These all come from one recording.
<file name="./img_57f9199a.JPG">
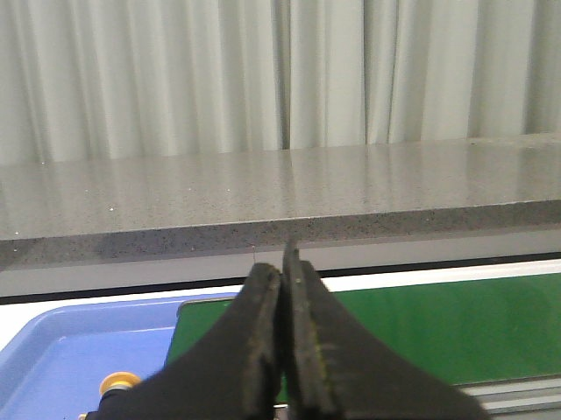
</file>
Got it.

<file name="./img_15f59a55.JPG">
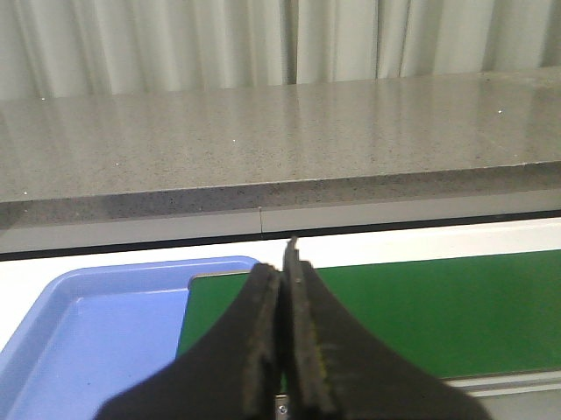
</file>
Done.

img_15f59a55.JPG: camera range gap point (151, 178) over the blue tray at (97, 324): 0.136 m
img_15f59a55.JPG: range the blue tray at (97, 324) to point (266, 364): 0.478 m
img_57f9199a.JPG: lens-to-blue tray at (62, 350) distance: 0.484 m
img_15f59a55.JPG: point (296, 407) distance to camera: 0.075 m
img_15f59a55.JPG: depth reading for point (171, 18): 1.064 m
